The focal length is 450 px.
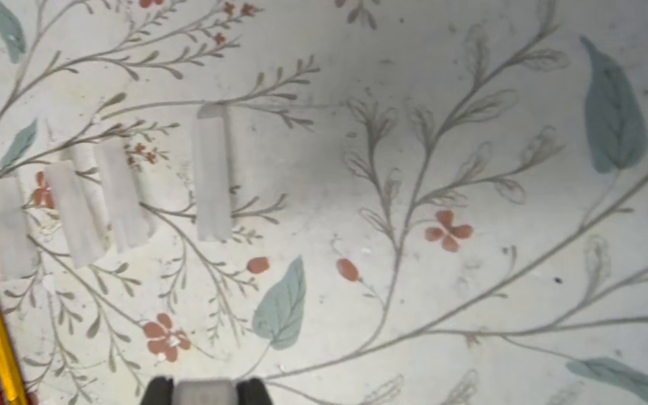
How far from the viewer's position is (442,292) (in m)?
0.159

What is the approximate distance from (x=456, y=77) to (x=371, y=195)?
42mm

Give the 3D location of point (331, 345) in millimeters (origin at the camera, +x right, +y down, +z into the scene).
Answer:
(0, 45, 167)

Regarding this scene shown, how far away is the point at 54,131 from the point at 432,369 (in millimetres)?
161

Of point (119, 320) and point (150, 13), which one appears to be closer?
point (150, 13)

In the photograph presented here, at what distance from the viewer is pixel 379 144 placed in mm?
152

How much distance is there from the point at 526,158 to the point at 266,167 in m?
0.077

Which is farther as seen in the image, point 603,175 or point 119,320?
point 119,320

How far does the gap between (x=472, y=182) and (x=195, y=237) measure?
0.307 ft

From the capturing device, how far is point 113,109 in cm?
16.0

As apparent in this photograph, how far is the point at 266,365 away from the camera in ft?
0.565

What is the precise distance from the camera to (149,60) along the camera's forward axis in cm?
15.5

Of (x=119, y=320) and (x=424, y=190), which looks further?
(x=119, y=320)

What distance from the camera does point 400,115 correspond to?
150mm

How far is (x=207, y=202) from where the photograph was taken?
0.163 metres

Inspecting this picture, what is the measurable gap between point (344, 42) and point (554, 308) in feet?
0.313

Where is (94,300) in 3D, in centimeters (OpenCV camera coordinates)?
(-9.6, 3.8, 17.7)

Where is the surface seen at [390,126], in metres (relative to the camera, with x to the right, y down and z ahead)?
(0.019, -0.023, 0.151)

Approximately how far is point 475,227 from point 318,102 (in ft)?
0.194

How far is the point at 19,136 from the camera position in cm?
16.7

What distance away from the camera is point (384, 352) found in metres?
0.166
